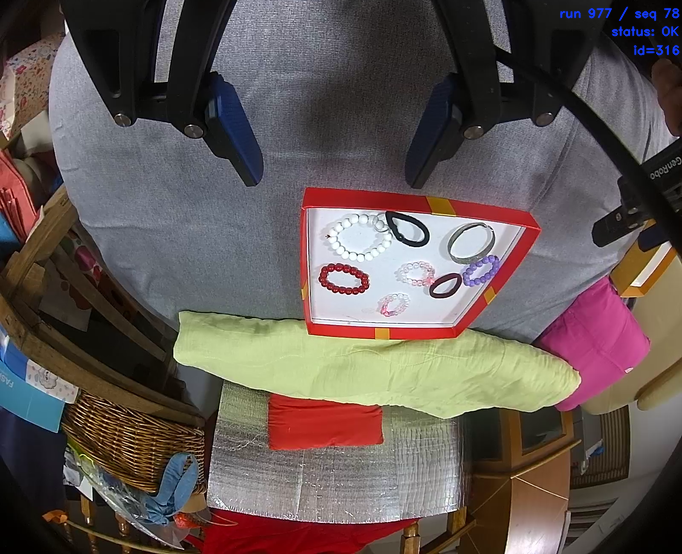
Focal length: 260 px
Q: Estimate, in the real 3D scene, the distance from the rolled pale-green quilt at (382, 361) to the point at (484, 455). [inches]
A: about 33.5 in
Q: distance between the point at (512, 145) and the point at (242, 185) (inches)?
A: about 10.5 in
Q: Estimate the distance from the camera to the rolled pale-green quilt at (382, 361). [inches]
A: about 17.0 in
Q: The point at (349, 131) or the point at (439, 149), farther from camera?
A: the point at (349, 131)
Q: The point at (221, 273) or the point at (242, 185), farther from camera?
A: the point at (221, 273)
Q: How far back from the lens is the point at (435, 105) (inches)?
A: about 2.8 in
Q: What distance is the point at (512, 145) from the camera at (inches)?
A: about 7.4 in
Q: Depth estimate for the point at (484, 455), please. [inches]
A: about 27.2 in
